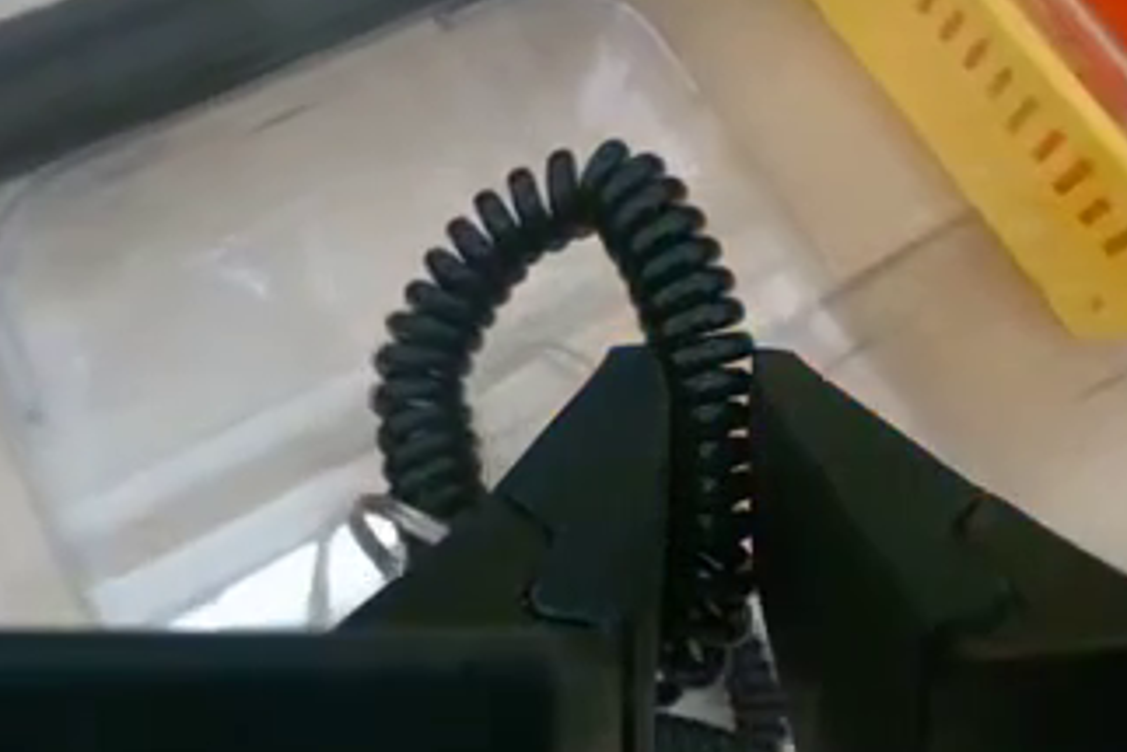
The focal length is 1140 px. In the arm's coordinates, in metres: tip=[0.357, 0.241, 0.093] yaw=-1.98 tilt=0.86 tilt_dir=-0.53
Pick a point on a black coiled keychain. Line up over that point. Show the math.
Black coiled keychain: at (617, 197)
Where the gripper would land: (585, 594)
Error right in the picture ~ -0.010 m (measured parallel to the ground, though from here the point appears right of the landing spot)
Error up in the picture ~ 0.020 m
Picture right, in the arm's axes = (cos(yaw), sin(yaw)) = (cos(-1.98), sin(-1.98)) = (-0.398, -0.917)
Picture up, in the arm's axes = (-sin(yaw), cos(yaw)) = (0.917, -0.398)
Move = error right * picture right + error up * picture up = -0.010 * (-0.398, -0.917) + 0.020 * (0.917, -0.398) = (0.022, 0.001) m
New position = tip + move = (0.357, 0.241) + (0.022, 0.001) = (0.379, 0.242) m
Distance to move = sqrt(0.022**2 + 0.001**2) = 0.022 m
Lined up before the move (within 0.02 m)? 0.022 >= 0.02, so no
